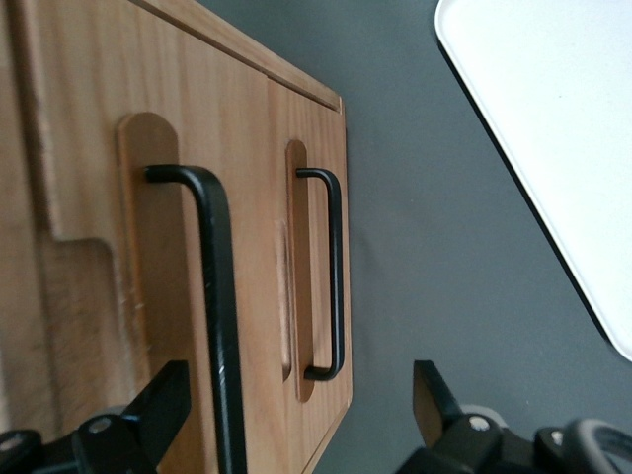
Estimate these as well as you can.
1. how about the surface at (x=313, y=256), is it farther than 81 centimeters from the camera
No.
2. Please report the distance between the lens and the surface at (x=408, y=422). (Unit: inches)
16.9 inches.
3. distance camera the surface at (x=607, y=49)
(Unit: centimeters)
31.3 centimeters.
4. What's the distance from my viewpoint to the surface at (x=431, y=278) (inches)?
15.6 inches.
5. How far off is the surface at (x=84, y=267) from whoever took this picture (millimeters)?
133 millimeters.
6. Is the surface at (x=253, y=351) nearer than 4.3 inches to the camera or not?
No.
